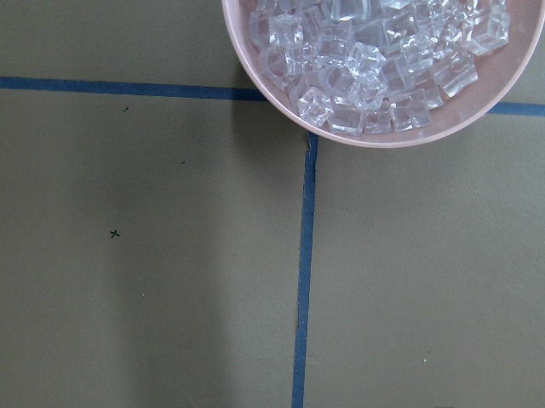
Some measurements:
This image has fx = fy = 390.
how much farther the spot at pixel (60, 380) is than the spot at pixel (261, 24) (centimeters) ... 7.5
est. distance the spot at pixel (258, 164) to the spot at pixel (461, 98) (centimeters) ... 16.3
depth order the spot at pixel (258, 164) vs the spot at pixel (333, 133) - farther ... spot at pixel (258, 164)
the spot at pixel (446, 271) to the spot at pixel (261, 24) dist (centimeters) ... 25.7
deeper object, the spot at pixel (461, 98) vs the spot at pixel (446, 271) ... spot at pixel (446, 271)
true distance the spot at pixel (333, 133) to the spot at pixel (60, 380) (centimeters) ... 32.1
